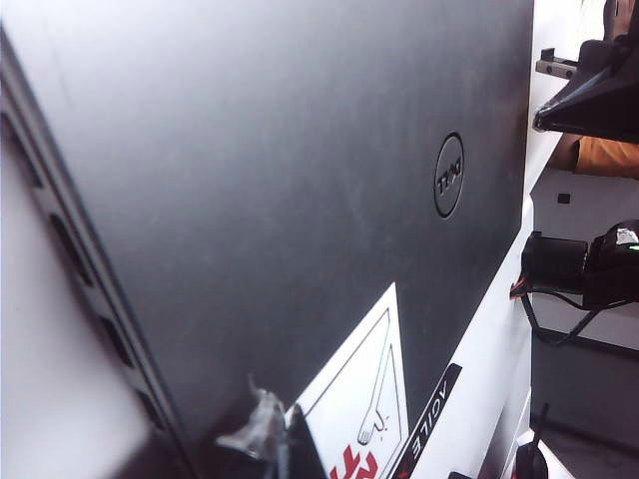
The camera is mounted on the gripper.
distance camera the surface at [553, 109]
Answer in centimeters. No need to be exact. Roughly 31 cm from the viewpoint.
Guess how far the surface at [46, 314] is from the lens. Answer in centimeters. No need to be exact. About 9 cm.
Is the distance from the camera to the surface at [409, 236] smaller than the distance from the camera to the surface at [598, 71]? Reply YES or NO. YES.
